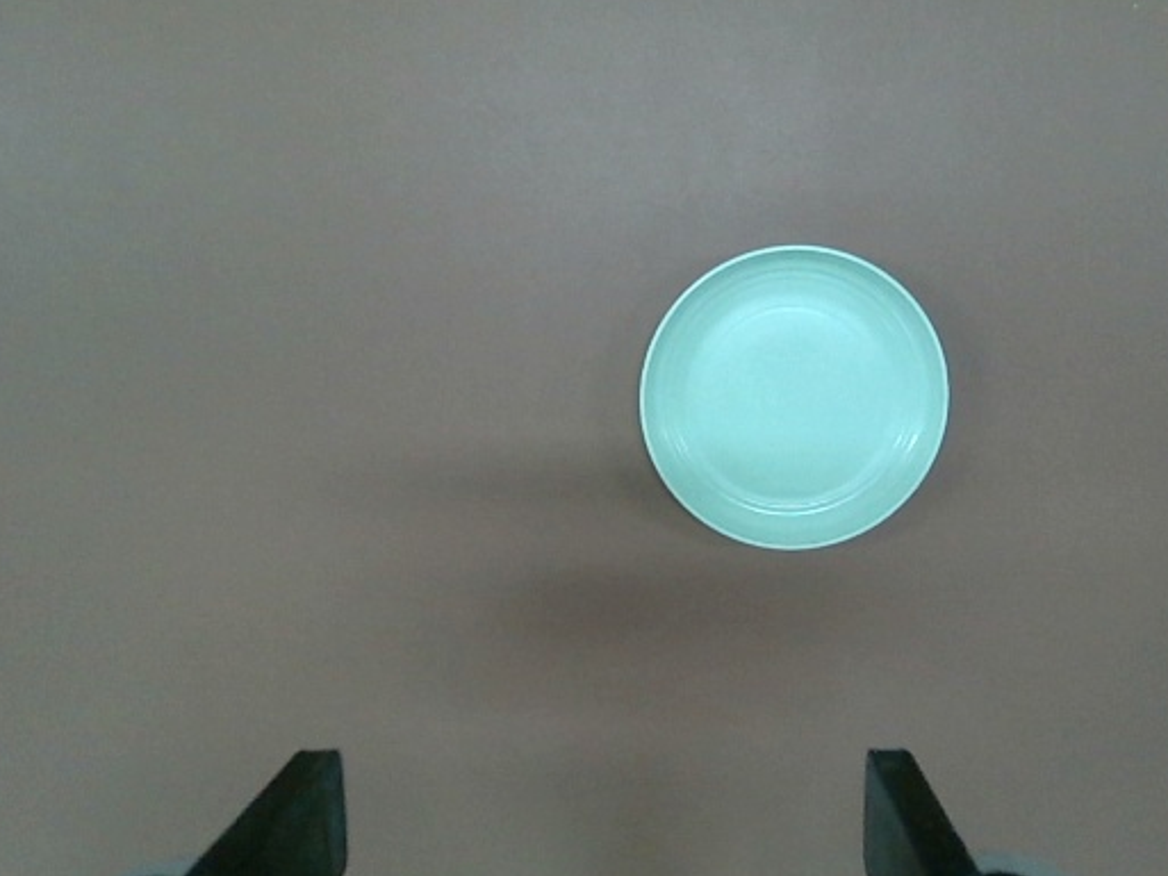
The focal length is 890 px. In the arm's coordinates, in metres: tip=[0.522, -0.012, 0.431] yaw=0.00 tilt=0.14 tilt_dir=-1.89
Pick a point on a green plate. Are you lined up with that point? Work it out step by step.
Green plate: pixel (795, 381)
Where the gripper would land: (675, 387)
Gap right in the picture ~ 0.079 m
Gap up in the picture ~ 0.002 m
Picture right, in the arm's axes = (cos(yaw), sin(yaw)) = (cos(0.00), sin(0.00)) = (1.000, 0.000)
Picture up, in the arm's axes = (-sin(yaw), cos(yaw)) = (0.000, 1.000)
Move = gap right * picture right + gap up * picture up = 0.079 * (1.000, 0.000) + 0.002 * (0.000, 1.000) = (0.079, 0.002) m
New position = tip + move = (0.522, -0.012) + (0.079, 0.002) = (0.601, -0.010) m
Length of the move = sqrt(0.079**2 + 0.002**2) = 0.079 m
Lined up (within 0.02 m)? 0.079 >= 0.02, so no
